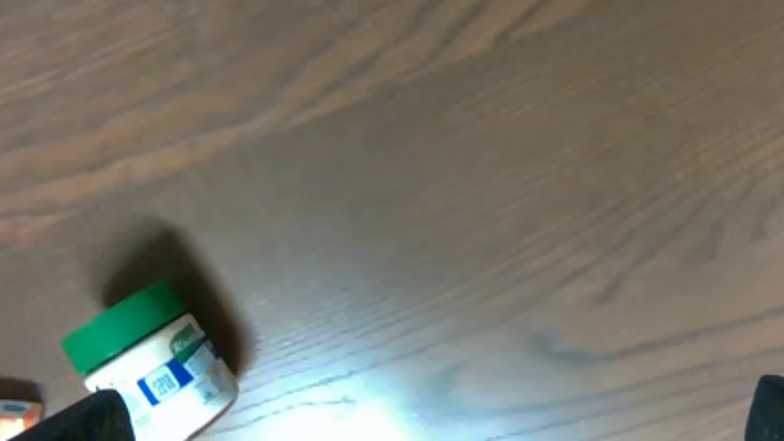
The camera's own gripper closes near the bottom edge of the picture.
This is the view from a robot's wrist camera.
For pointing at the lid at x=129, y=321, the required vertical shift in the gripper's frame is down.
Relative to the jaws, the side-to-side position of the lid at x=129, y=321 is 16.5 centimetres left.
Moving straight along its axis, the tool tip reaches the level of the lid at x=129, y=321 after 20.6 centimetres.
